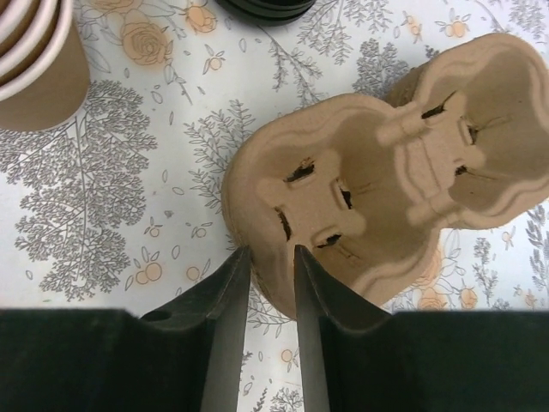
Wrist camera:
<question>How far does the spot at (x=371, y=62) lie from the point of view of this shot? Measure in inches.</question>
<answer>Approximately 9.9 in.</answer>
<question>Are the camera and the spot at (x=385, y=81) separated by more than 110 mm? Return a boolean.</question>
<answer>True</answer>
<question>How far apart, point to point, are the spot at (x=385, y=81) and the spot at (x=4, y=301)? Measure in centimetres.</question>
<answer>Approximately 28.8 cm.</answer>
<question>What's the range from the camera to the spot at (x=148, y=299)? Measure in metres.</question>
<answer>Approximately 0.209 m.</answer>
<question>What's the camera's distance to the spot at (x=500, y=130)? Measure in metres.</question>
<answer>Approximately 0.224 m.</answer>
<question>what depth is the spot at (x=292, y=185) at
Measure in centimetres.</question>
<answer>Approximately 20.0 cm.</answer>
